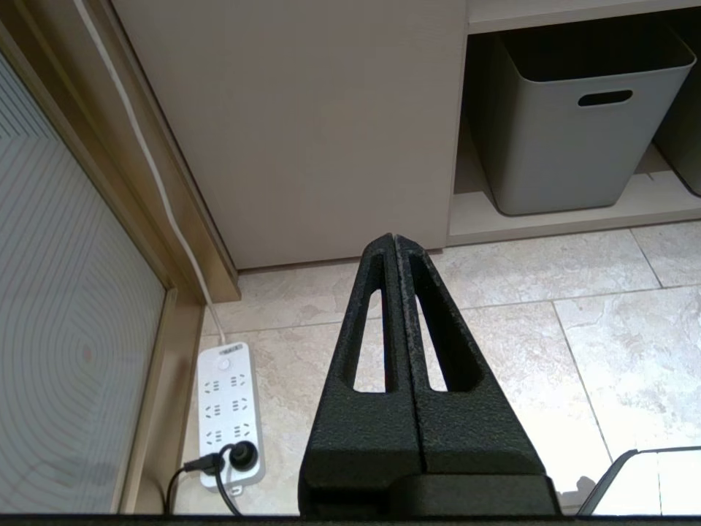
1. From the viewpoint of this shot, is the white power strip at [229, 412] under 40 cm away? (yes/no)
no
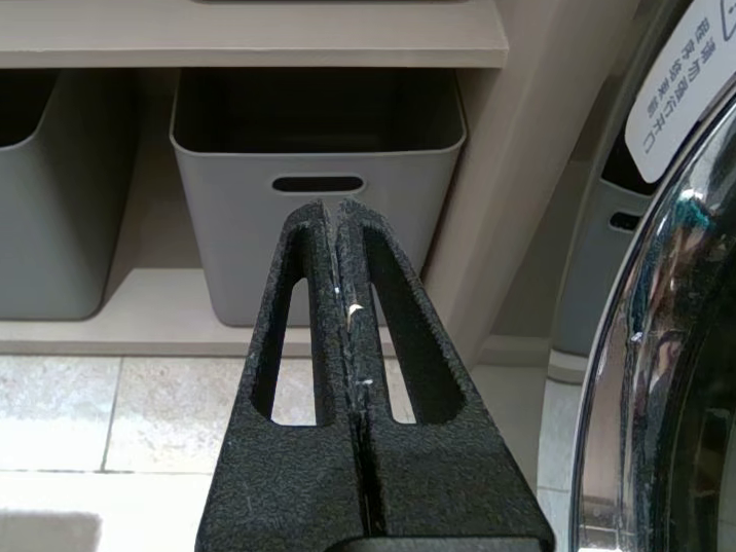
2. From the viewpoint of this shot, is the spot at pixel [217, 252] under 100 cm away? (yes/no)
yes
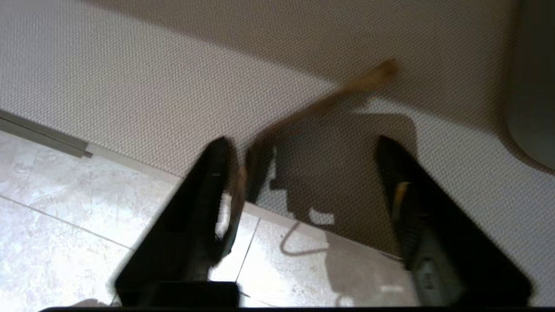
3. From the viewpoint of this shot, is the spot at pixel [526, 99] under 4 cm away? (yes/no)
no
